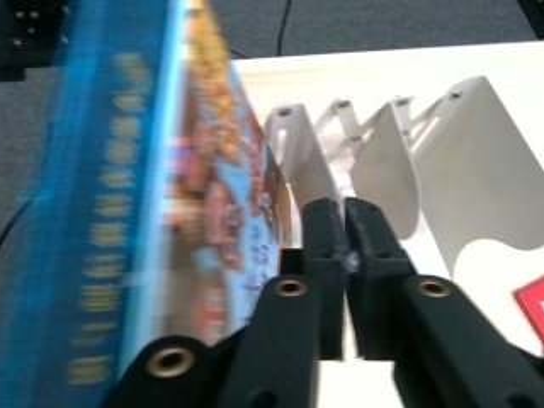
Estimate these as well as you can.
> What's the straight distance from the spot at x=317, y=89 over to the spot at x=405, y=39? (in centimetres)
107.7
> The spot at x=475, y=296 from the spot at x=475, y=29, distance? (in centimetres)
139.1
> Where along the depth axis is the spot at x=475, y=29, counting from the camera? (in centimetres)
136.8
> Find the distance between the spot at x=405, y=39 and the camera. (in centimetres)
133.5
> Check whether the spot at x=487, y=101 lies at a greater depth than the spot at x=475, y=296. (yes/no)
No
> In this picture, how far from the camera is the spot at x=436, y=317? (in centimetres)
6.3
